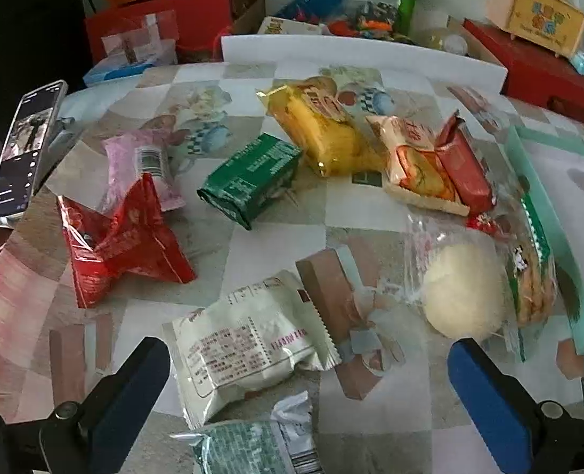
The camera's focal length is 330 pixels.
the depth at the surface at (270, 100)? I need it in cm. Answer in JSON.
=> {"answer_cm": 25.3}
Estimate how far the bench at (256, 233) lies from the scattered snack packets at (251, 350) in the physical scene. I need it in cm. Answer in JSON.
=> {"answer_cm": 8.7}
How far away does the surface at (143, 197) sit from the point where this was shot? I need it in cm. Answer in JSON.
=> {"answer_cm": 17.5}
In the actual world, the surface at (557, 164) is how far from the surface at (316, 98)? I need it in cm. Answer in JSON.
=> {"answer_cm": 27.7}
